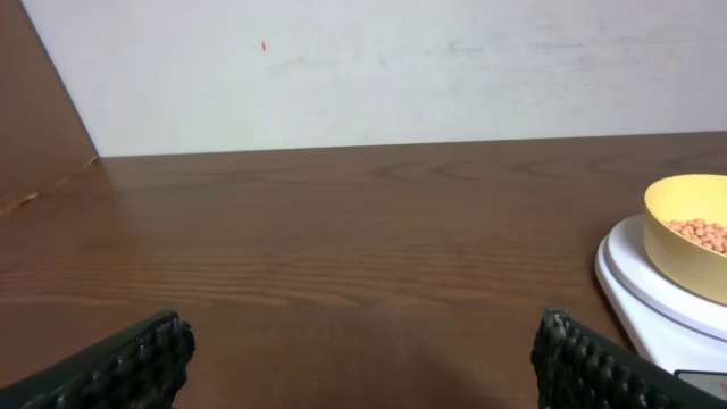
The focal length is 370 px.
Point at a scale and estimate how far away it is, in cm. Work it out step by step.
Location: (673, 322)
Edges: (634, 345), (691, 293)
Apparent size = sqrt((691 - 634)^2 + (345 - 293)^2) = 77 px
Actual size: about 5.5 cm
Depth = focal length * actual size / apparent size = 370 * 5.5 / 77 = 26.4 cm
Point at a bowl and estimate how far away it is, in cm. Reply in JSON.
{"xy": [685, 198], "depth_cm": 29.9}
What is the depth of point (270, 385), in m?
0.260
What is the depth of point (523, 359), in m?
0.262
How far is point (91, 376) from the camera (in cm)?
6.5
